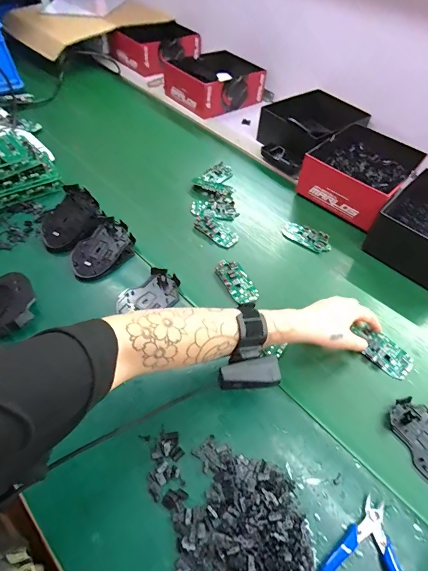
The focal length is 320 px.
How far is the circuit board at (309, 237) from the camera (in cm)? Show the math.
Endpoints: (283, 227), (331, 248)
Real span ~ 10.4 cm
Span in pixels = sqrt((331 - 283)**2 + (248 - 227)**2) = 52 px
Distance from the camera = focal length * real span / span in pixels = 320 * 10.4 / 52 = 64.0 cm
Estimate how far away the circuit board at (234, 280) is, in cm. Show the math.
Endpoints: (222, 260), (254, 303)
Real span ~ 9.4 cm
Span in pixels = sqrt((254 - 222)**2 + (303 - 260)**2) = 54 px
Distance from the camera = focal length * real span / span in pixels = 320 * 9.4 / 54 = 55.7 cm
